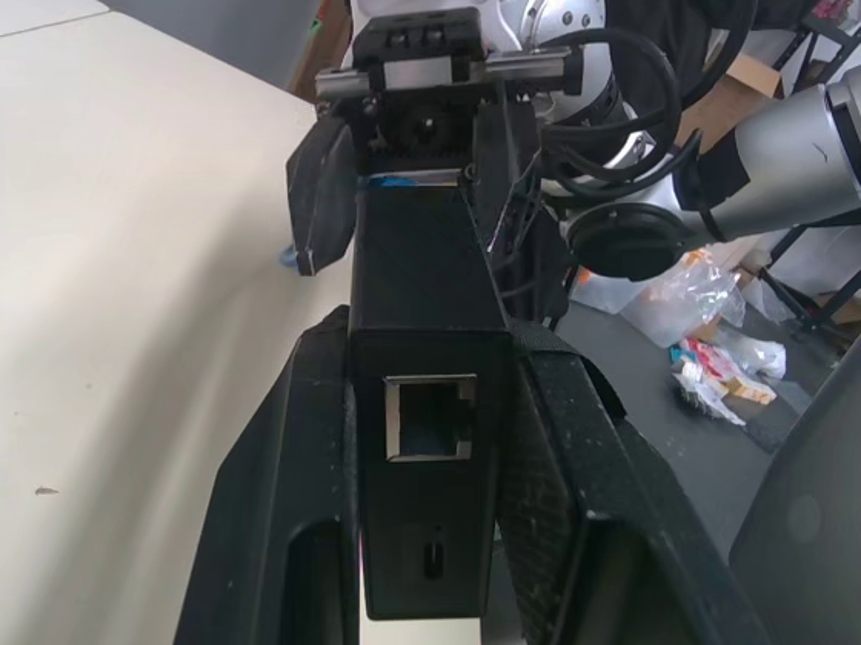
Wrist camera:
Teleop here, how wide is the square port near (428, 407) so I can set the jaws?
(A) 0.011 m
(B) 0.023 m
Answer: (A) 0.011 m
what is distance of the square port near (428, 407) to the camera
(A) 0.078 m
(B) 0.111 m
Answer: (A) 0.078 m
